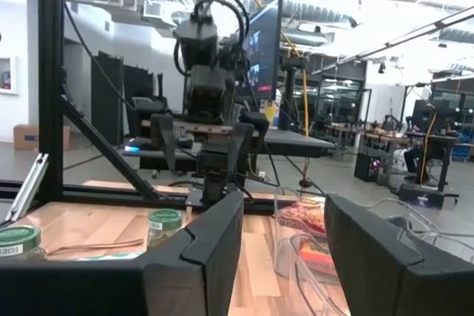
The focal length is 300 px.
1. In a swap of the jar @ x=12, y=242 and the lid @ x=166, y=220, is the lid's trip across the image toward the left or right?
left
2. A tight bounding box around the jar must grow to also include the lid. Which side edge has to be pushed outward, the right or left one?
right
